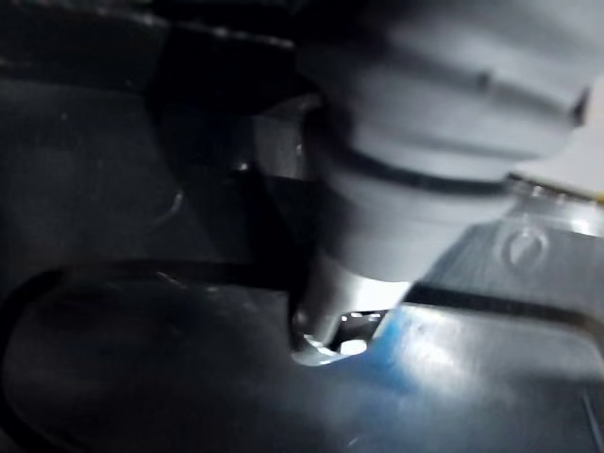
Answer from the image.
Question: Give the depth of the point at [546, 426] relative to the camera.
Answer: 14.5 cm

Question: Who's closer to the camera, the point at [529, 68] or the point at [119, 99]?
Answer: The point at [529, 68]

Question: How long would a straight line from the point at [546, 426] to the point at [150, 411] be?
Answer: 19.6 cm

Question: What's the depth of the point at [63, 59] in this frame?
Answer: 11.0 cm

Question: What's the camera's distance to the point at [538, 57]?
Answer: 7.0 cm

Question: What depth would a depth sensor at the camera report for the point at [451, 255]?
Answer: 13.5 cm

